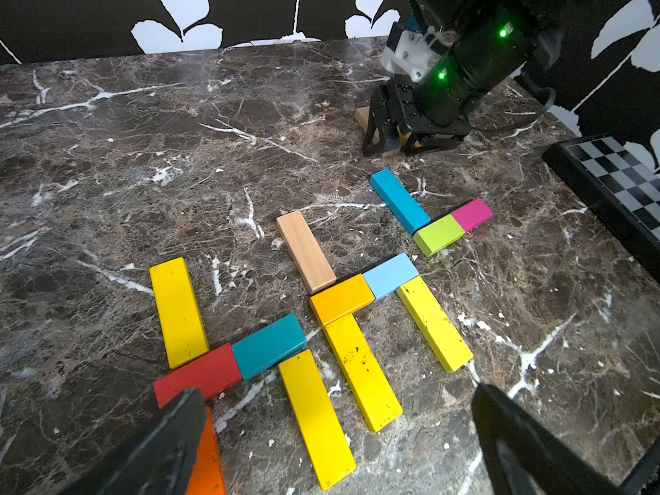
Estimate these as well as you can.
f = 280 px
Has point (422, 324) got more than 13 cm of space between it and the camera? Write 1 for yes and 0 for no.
1

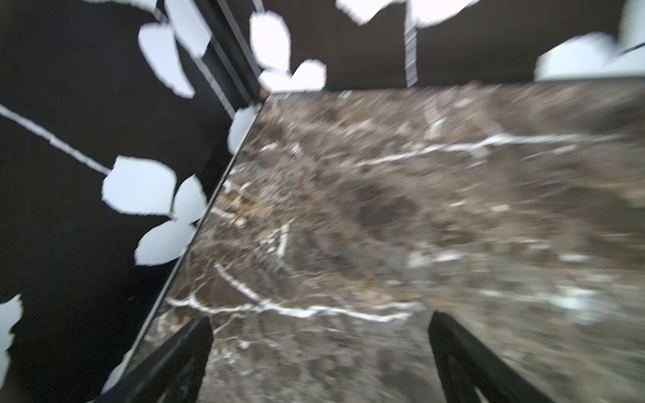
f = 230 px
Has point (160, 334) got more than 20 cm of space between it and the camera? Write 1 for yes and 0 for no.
1

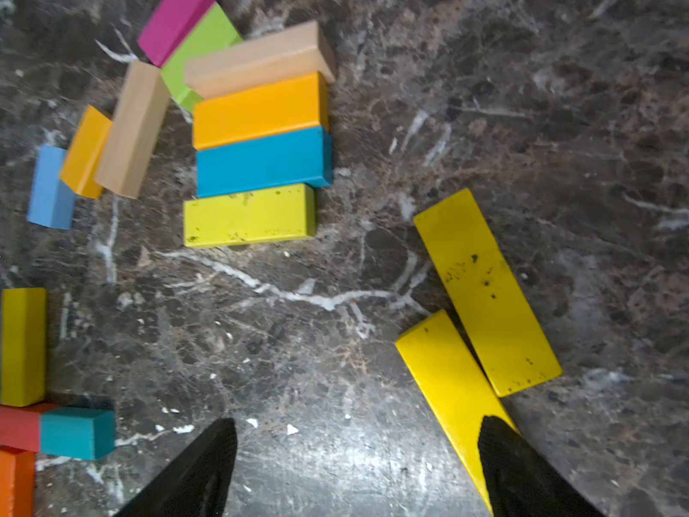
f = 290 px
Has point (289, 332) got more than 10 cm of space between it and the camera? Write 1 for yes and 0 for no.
1

